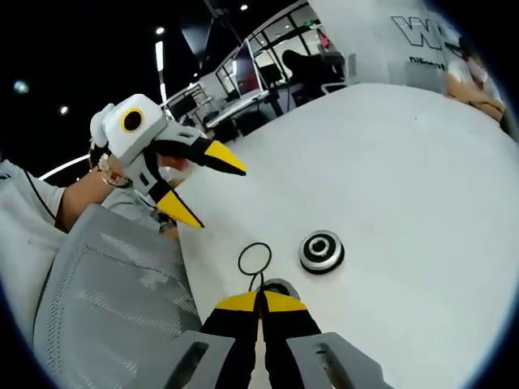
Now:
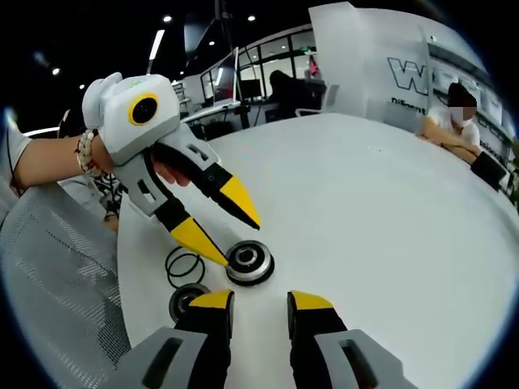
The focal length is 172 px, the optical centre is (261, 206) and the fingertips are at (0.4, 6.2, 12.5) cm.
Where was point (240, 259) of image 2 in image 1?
[314, 250]
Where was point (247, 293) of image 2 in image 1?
[322, 282]
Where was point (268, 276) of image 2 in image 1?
[339, 264]
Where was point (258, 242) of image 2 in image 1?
[328, 231]
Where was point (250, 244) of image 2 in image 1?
[321, 234]
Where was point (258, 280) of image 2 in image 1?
[330, 268]
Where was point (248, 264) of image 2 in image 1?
[321, 254]
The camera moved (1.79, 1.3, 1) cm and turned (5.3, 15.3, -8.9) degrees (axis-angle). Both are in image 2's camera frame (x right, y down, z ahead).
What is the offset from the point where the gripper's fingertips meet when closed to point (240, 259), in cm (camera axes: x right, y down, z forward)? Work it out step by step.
Match in image 1: (314, 250)
Lens distortion: too large to triangulate
Depth ≈ 14.1 cm
Right of the camera ≈ -1.8 cm
Down from the camera ≈ 4.6 cm
From the fingertips = (right, down, depth) - fingertips = (-1.8, 4.6, 14.1) - (0.4, 6.2, 12.5) = (-2.2, -1.6, 1.6) cm
Would the fingertips close on that exact spot? no
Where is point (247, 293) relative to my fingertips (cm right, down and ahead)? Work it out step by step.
Match in image 1: (322, 282)
Lens distortion: too large to triangulate
Depth ≈ 13.4 cm
Right of the camera ≈ -1.2 cm
Down from the camera ≈ 7.5 cm
From the fingertips = (right, down, depth) - fingertips = (-1.2, 7.5, 13.4) - (0.4, 6.2, 12.5) = (-1.6, 1.3, 0.9) cm
Would the fingertips close on that exact spot? maybe
